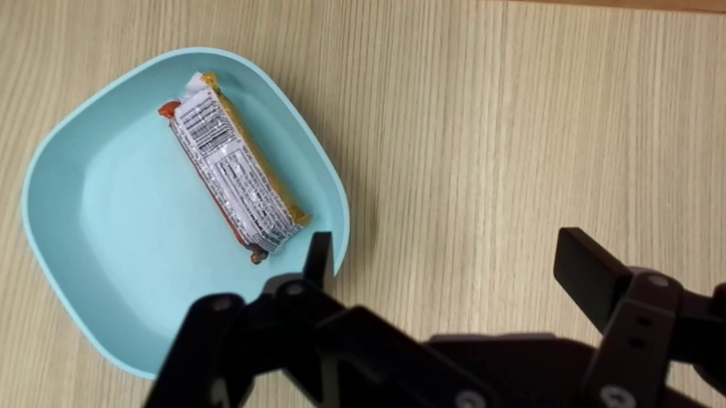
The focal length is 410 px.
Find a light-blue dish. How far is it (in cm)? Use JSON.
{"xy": [141, 221], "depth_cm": 28.6}
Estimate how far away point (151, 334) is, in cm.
27.7
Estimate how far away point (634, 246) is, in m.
0.274
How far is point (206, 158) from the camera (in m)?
0.255
